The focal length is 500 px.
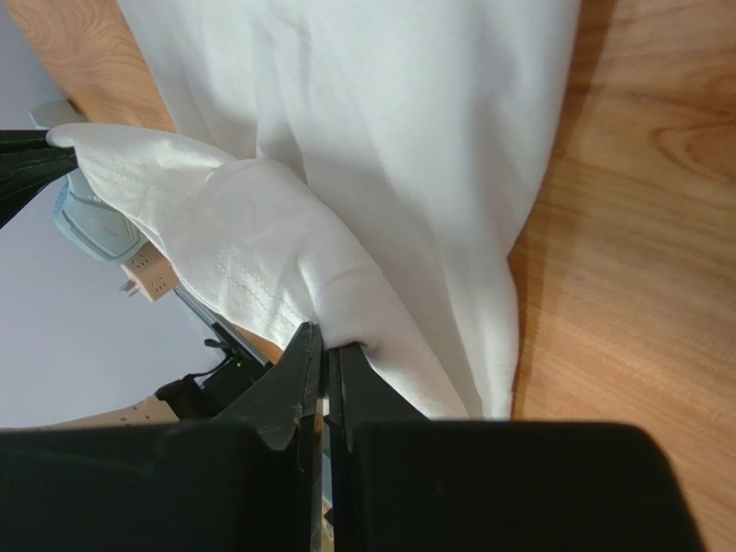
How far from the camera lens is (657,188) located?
10.2 centimetres

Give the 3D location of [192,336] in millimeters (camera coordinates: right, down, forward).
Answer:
(-341, 117, 937)

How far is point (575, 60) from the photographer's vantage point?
9.8 centimetres

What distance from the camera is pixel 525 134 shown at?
0.375 ft

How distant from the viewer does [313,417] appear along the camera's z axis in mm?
82

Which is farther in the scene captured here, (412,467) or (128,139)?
(128,139)

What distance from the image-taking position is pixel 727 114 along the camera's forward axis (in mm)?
86

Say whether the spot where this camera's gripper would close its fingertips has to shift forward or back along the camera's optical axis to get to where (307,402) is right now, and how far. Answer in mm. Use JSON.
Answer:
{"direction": "back", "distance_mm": 62}

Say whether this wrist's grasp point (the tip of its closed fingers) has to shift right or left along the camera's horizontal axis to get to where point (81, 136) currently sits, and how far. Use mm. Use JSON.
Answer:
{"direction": "left", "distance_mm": 113}

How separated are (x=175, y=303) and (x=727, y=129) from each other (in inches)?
35.57

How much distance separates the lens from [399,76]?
0.421 feet

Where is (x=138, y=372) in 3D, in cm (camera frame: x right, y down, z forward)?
(-42.8, 18.1, 88.7)

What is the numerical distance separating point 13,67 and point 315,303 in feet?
2.261

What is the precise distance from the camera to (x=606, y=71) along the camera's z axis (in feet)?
0.313

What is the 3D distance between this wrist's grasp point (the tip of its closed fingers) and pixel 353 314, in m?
0.019

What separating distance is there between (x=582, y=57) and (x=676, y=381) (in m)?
0.084

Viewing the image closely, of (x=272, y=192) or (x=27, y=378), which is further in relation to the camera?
(x=27, y=378)

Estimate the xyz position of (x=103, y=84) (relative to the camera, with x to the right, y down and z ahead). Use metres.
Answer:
(-0.218, -0.158, 0.390)

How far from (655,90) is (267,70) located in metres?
0.125

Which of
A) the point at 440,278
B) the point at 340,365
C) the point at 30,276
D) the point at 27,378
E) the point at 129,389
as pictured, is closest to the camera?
the point at 340,365

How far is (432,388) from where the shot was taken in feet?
0.480

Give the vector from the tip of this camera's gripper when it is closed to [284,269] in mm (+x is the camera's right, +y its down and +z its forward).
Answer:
(-14, -19, 4)

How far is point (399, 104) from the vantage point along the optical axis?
13.5 centimetres

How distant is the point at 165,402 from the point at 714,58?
598 millimetres

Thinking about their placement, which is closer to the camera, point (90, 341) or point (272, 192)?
point (272, 192)

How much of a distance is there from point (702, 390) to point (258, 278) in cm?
12.4

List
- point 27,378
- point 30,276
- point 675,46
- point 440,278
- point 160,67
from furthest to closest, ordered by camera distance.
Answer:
1. point 27,378
2. point 30,276
3. point 160,67
4. point 440,278
5. point 675,46
